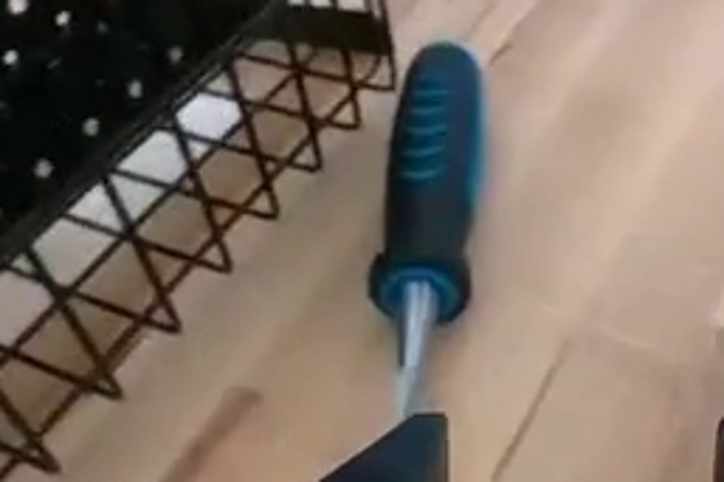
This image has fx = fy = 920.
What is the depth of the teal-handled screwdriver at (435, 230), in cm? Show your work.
True size ≈ 2.8 cm
Opposite edges: (383, 225), (470, 234)
Apparent size = √((470 - 383)² + (234 - 225)²) = 87 px
Distance = focal length × true size / apparent size = 920 × 2.8 / 87 = 29.6 cm
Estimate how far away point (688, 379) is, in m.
0.265
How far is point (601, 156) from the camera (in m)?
0.341
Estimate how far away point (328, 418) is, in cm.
27.5
